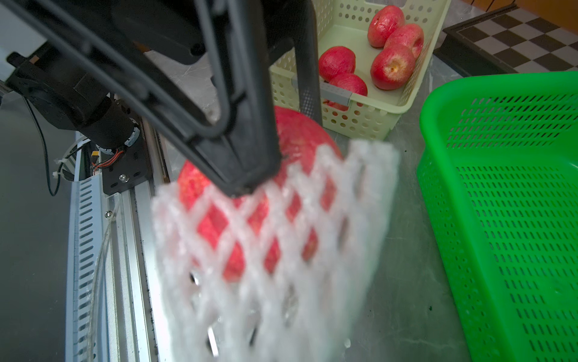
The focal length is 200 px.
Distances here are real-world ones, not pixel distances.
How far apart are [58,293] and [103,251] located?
62 millimetres

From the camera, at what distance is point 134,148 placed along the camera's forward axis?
13.41 inches

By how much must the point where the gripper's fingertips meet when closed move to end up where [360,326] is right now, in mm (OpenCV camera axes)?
(80, 94, 115)

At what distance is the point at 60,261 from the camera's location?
0.892 feet

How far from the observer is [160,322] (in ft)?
0.757

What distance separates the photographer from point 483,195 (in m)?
0.255

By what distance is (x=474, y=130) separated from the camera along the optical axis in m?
0.252

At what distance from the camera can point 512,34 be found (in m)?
0.341

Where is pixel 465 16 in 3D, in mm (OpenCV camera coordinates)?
(399, -326, 441)

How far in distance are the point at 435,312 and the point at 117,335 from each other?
34.6 centimetres

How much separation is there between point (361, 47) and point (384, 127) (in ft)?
0.806

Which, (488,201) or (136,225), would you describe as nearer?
(488,201)

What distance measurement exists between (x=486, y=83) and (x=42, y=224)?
0.601 metres

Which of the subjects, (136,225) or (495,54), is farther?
(495,54)

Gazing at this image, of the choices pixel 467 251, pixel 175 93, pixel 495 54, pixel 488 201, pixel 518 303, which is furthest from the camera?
pixel 495 54

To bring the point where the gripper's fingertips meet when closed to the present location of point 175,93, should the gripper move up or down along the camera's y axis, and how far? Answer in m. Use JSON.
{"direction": "up", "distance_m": 0.073}

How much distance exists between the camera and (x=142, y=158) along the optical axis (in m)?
0.329

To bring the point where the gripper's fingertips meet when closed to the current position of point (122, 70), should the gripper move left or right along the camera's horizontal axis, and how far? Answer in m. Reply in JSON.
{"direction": "left", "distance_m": 0.048}

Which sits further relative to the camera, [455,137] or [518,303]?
[455,137]

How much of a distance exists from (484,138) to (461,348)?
0.228m

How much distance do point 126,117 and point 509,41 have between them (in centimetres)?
64.6

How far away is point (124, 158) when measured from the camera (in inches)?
13.11

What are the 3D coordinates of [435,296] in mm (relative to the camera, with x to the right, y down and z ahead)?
(163, 119, 216)

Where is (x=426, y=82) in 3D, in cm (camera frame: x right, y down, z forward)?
(25.6, -15.5, 35.9)

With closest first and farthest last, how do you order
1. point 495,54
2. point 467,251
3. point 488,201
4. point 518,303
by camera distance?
point 467,251 < point 518,303 < point 488,201 < point 495,54

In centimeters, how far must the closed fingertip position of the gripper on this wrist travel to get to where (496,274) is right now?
14.8

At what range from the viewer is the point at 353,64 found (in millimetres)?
330
